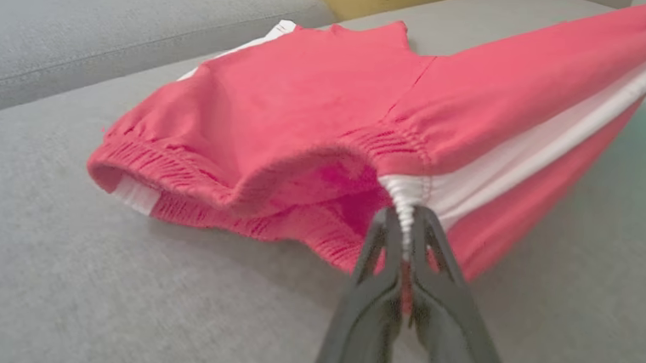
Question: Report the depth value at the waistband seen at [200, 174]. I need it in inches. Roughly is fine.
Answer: About 7 in.

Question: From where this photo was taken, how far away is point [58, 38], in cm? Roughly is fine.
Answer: Looks like 51 cm.

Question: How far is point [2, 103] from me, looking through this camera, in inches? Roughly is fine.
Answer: Looks like 19 in.

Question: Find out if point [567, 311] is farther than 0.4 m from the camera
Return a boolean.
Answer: False

